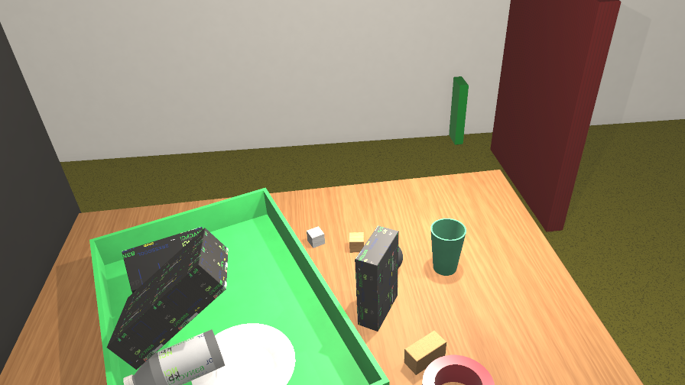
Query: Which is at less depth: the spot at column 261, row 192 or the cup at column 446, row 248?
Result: the cup at column 446, row 248
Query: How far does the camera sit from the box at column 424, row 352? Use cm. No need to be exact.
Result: 90 centimeters
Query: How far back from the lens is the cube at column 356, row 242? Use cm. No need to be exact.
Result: 115 centimeters
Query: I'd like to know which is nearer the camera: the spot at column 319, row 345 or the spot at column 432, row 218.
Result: the spot at column 319, row 345
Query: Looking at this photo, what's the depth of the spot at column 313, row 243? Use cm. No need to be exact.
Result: 118 centimeters
